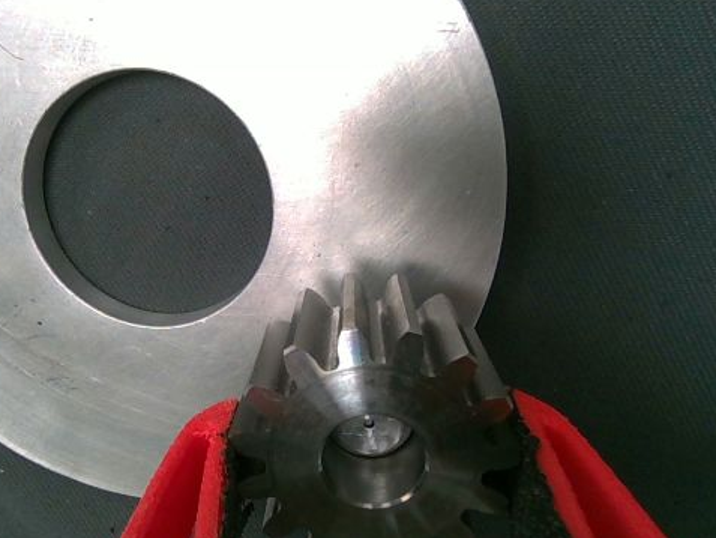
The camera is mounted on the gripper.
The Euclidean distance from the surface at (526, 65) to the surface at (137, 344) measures 9 cm.
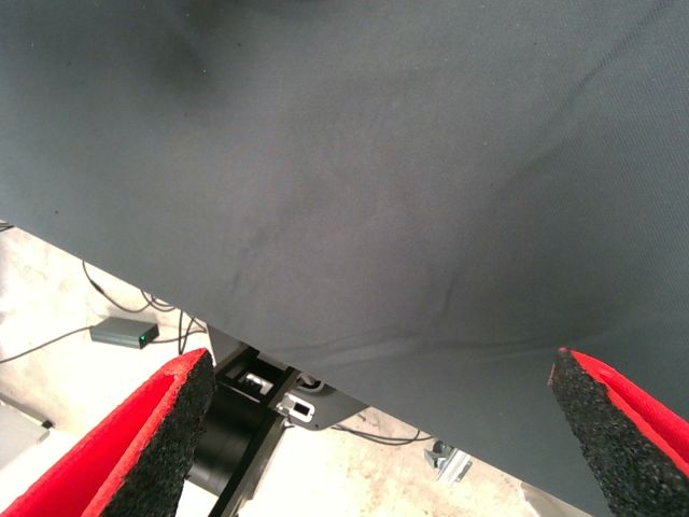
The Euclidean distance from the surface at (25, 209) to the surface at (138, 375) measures 148 cm.
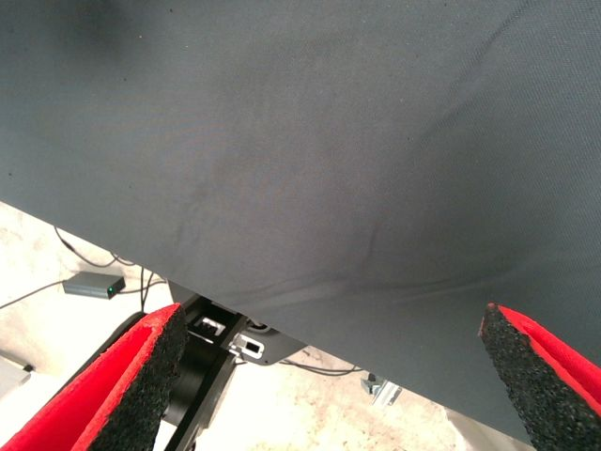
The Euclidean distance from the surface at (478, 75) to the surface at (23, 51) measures 26 cm.
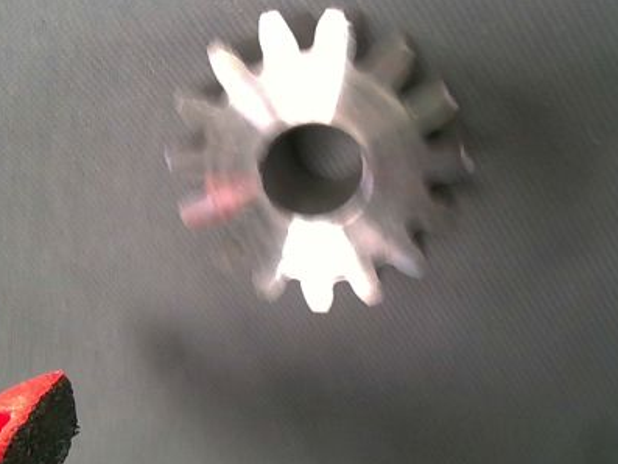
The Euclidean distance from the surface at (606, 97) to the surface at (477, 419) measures 7 cm.
